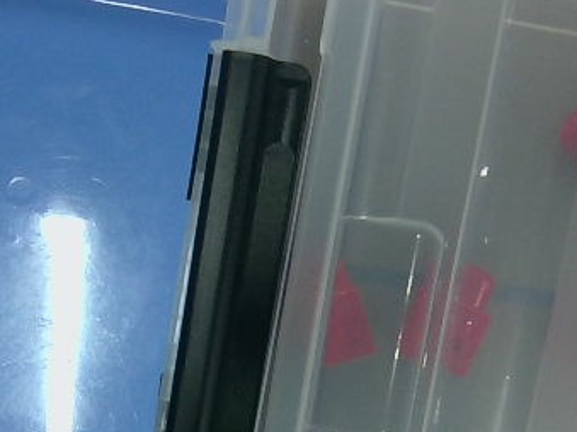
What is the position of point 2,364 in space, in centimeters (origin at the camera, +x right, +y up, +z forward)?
(-16.8, -8.7, 44.7)

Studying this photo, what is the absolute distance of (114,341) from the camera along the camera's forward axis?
1.479 ft

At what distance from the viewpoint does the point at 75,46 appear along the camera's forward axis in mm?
443

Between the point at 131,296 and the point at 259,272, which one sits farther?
the point at 131,296

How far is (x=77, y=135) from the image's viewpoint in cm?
44.5

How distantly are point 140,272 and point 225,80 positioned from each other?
0.202 m

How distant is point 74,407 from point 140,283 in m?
0.085

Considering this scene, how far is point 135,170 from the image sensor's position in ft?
1.470

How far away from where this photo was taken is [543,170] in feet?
1.506

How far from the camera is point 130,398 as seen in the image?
0.453 m

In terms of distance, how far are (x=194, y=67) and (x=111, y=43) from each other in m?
0.048

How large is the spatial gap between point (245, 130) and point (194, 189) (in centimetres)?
2.9

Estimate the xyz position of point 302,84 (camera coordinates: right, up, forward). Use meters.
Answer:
(0.004, 0.046, 0.285)

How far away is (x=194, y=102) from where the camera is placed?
0.449 m

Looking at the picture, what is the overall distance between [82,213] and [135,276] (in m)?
0.047

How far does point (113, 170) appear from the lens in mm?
447

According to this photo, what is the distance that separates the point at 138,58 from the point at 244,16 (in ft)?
0.584

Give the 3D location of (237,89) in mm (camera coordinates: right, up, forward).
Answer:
(-18, 43, 275)

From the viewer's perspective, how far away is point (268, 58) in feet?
0.908

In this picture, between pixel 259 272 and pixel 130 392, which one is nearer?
pixel 259 272
